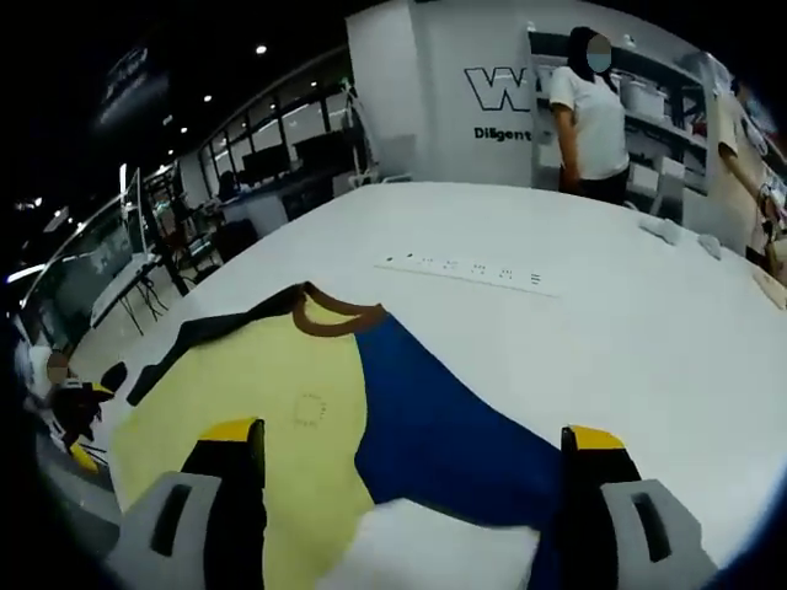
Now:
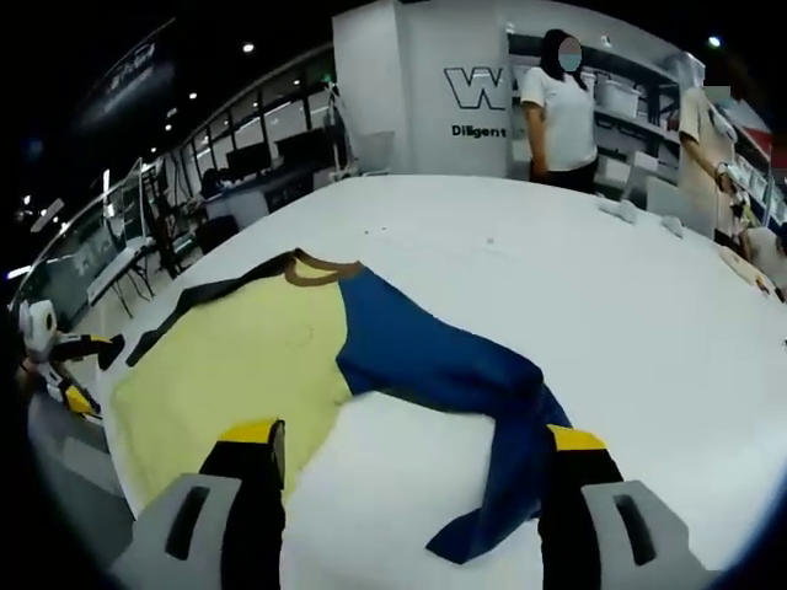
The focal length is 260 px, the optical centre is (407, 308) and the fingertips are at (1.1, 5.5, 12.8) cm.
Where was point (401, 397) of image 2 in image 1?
[433, 508]
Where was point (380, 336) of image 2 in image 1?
[407, 416]
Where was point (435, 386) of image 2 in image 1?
[472, 491]
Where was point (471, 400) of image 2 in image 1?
[512, 511]
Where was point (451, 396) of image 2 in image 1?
[490, 506]
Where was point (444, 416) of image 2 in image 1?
[482, 530]
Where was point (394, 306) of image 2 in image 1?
[422, 374]
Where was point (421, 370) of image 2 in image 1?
[456, 469]
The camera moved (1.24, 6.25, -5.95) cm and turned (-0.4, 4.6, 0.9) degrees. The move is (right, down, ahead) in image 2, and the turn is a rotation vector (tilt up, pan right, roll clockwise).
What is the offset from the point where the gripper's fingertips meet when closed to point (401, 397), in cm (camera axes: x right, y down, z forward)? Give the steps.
Same point in image 1: (433, 508)
Lens distortion: too large to triangulate
Depth by eye ≈ 20.7 cm
Right of the camera ≈ -0.5 cm
Down from the camera ≈ 7.4 cm
From the fingertips = (right, down, depth) - fingertips = (-0.5, 7.4, 20.7) - (1.1, 5.5, 12.8) = (-1.6, 1.9, 7.9) cm
Between the fingers? no
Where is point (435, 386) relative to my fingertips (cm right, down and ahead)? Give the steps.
Same point in image 1: (472, 491)
Lens distortion: too large to triangulate
Depth by eye ≈ 19.9 cm
Right of the camera ≈ 2.2 cm
Down from the camera ≈ 6.2 cm
From the fingertips = (right, down, depth) - fingertips = (2.2, 6.2, 19.9) - (1.1, 5.5, 12.8) = (1.1, 0.7, 7.1) cm
Between the fingers? no
